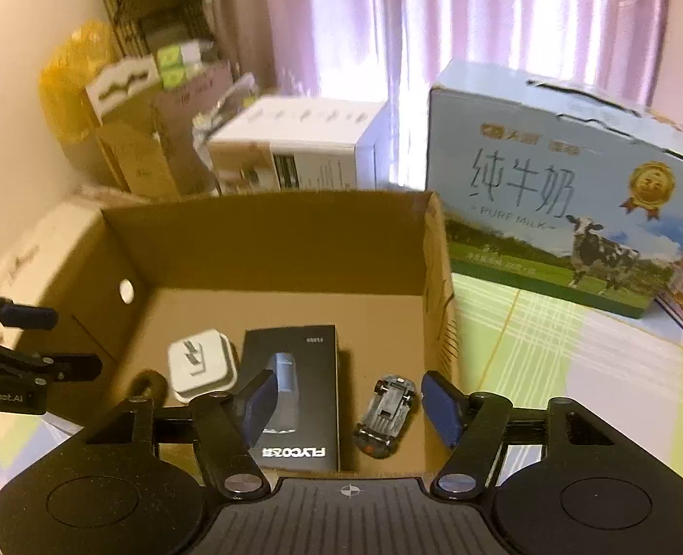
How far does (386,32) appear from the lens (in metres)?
1.03

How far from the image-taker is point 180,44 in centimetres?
97.2

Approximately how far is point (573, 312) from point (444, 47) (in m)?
1.05

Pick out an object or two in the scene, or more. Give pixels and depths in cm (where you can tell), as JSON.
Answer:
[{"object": "small toy car", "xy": [386, 414], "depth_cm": 26.0}, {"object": "white plug adapter", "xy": [201, 363], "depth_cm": 29.3}, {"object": "open cardboard box", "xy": [273, 241], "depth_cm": 32.4}, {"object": "white carton", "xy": [297, 148], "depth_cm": 34.1}, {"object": "checked cloth", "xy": [570, 368], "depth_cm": 28.3}, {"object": "brown braided ring", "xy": [148, 385]}]

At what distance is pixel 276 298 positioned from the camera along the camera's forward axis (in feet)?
1.22

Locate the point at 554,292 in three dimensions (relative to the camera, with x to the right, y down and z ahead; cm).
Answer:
(22.1, 1.4, 33.4)

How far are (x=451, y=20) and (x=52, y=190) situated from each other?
1.64m

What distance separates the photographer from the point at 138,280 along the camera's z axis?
380mm

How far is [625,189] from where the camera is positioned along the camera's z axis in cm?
22.4

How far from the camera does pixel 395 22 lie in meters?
0.98

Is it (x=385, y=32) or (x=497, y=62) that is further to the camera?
(x=385, y=32)

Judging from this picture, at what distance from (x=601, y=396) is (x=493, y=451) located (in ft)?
0.95

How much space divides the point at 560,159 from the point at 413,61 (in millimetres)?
1041

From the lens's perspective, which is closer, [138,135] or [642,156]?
[642,156]

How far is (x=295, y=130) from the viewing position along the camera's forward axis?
0.36 metres

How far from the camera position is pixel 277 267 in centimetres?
34.9

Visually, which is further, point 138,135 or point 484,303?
point 138,135

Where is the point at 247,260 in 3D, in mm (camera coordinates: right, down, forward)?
(-91, -17, 345)
